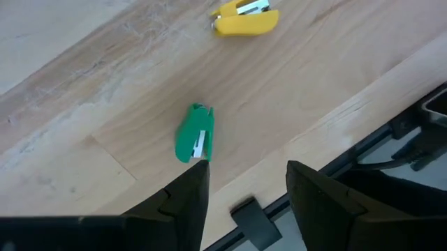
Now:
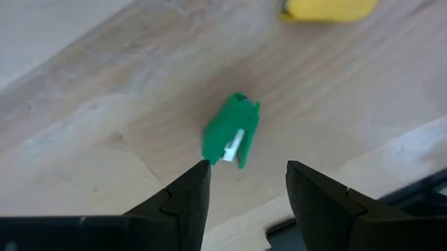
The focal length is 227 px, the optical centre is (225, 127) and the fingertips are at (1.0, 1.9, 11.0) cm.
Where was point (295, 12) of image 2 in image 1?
[221, 30]
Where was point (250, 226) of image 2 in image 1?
[216, 208]
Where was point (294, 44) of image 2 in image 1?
[227, 53]
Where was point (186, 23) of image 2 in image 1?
[142, 42]
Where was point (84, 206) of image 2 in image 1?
[63, 206]
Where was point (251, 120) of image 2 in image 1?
[209, 122]
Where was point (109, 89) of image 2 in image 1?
[81, 99]
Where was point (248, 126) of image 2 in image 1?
[207, 127]
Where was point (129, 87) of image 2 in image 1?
[99, 96]
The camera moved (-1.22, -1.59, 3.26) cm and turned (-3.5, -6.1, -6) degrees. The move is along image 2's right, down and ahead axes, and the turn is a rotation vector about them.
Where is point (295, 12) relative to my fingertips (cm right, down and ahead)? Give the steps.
Match in image 1: (221, 30)
Lens distortion: small
With the camera's turn undone = (221, 30) rotated by (3.5, 6.1, 6) degrees = (257, 14)
Parallax in x = 257 - 295 = -38 px
Pixels from centre = 257 - 225 = 32 px
Depth = (focal length * move right - pixels from centre * move ahead) / parallax = (227 * (-1.22) - 32 * 3.26) / (-38) = (-276.94 - 104.32) / (-38) = -381.26 / (-38) = 10.0 cm
Right of the camera = (x - centre x) * depth / focal length = (295 - 225) * 10.0 / 227 = 3.1 cm
Down from the camera = (y - centre y) * depth / focal length = (12 - 127) * 10.0 / 227 = -5.1 cm
Offset = (right, down, depth) - fingertips = (3.1, -5.1, 10.0) - (1.0, 1.9, 11.0) = (2.1, -7.0, -1.0) cm
Between the fingers? no
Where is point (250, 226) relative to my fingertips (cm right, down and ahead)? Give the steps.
Match in image 1: (216, 208)
Lens distortion: small
With the camera's turn undone = (216, 208) rotated by (3.5, 6.1, 6) degrees = (233, 193)
Parallax in y = 193 - 226 = -33 px
Pixels from centre = 193 - 127 = 66 px
Depth = (focal length * move down - pixels from centre * move ahead) / parallax = (227 * (-1.59) - 66 * 3.26) / (-33) = (-360.93 - 215.16) / (-33) = -576.09 / (-33) = 17.5 cm
Right of the camera = (x - centre x) * depth / focal length = (250 - 225) * 17.5 / 227 = 1.9 cm
Down from the camera = (y - centre y) * depth / focal length = (226 - 127) * 17.5 / 227 = 7.6 cm
Offset = (right, down, depth) - fingertips = (1.9, 7.6, 17.5) - (1.0, 1.9, 11.0) = (0.9, 5.7, 6.5) cm
Between the fingers? no
